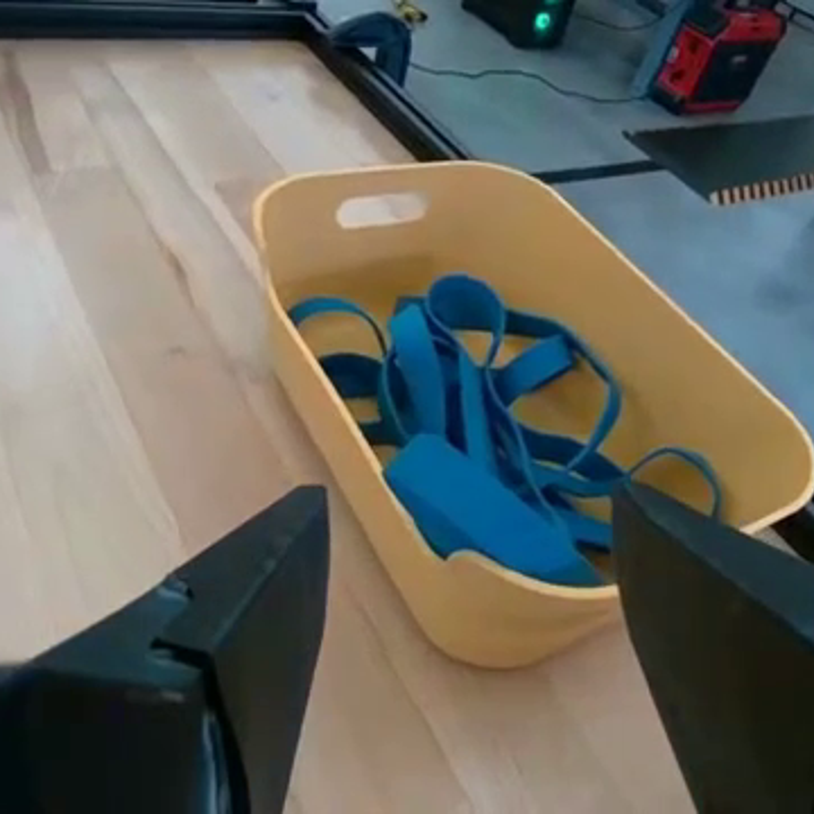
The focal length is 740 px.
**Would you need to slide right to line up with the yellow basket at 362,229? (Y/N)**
N

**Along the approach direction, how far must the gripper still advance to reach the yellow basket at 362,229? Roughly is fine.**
About 24cm, forward only.

